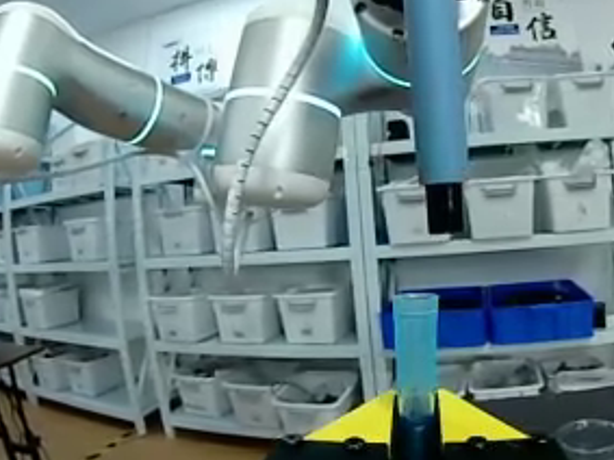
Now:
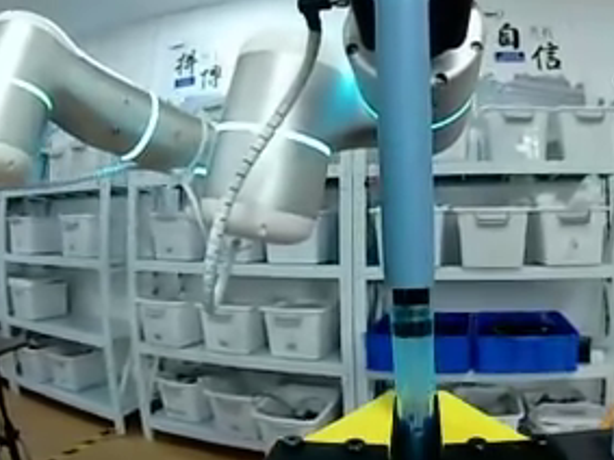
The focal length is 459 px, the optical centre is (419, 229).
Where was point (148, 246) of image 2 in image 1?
[156, 244]
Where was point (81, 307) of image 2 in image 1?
[93, 311]
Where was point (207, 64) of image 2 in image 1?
[202, 58]
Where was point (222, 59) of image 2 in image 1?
[217, 52]
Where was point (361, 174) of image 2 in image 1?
[364, 154]
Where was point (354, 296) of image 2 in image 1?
[366, 276]
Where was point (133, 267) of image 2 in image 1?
[142, 267]
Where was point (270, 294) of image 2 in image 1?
[281, 281]
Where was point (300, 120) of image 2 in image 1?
[310, 82]
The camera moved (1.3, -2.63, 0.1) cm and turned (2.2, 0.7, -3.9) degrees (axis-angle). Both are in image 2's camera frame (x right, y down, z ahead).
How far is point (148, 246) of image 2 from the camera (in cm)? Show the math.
In image 1: (156, 244)
Lens distortion: too large to triangulate
Estimated depth ≈ 229.7 cm
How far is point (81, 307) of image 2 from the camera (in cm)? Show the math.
In image 1: (93, 311)
Lens distortion: too large to triangulate
Estimated depth ≈ 249.9 cm
